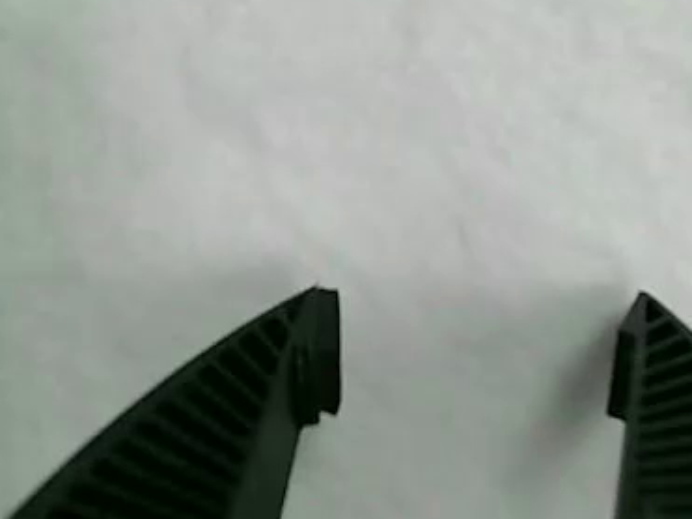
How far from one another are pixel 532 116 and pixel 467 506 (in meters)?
0.071

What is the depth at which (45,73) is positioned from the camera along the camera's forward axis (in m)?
0.173

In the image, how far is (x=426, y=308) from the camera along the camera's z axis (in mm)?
155

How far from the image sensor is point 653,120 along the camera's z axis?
146mm

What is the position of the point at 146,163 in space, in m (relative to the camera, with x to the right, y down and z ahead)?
(-0.040, -0.019, 0.168)

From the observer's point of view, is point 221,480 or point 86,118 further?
point 86,118

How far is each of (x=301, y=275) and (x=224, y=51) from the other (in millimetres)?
46

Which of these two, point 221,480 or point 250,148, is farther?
point 250,148

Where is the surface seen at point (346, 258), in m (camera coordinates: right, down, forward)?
(0.000, 0.000, 0.159)

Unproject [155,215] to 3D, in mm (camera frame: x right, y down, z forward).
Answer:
(-37, -9, 168)

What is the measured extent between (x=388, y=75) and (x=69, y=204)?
70 millimetres

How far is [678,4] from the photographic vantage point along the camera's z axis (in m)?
0.144

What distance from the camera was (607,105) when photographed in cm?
14.7

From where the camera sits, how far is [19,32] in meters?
0.175

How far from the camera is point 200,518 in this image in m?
0.093

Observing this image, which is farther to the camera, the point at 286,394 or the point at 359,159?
the point at 359,159

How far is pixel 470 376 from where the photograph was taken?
0.152 m

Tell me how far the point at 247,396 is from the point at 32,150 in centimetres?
9.0

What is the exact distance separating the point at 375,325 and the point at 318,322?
27mm

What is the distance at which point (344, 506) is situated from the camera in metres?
0.158

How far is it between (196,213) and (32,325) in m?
0.041
